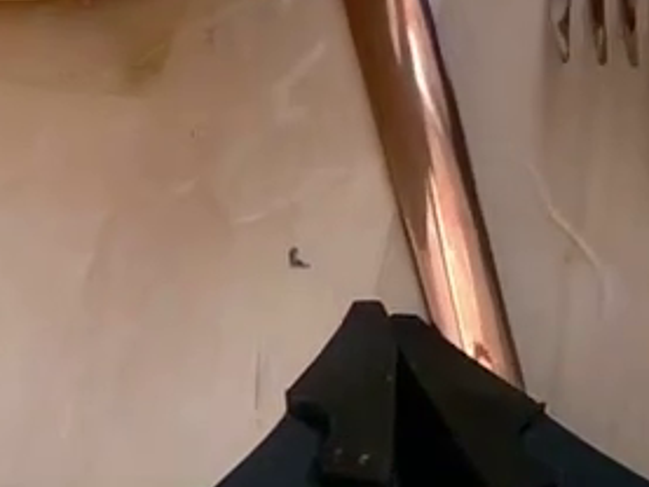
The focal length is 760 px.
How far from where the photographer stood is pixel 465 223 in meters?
0.117

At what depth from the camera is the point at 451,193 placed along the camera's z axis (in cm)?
11.9

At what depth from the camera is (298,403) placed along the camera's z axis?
0.258 feet

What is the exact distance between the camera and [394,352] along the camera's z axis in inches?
3.68

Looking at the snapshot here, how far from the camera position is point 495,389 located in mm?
82

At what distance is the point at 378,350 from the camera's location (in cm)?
9.4

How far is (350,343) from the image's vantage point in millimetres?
96

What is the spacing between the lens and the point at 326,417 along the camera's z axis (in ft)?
0.246

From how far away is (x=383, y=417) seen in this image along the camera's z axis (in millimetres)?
76
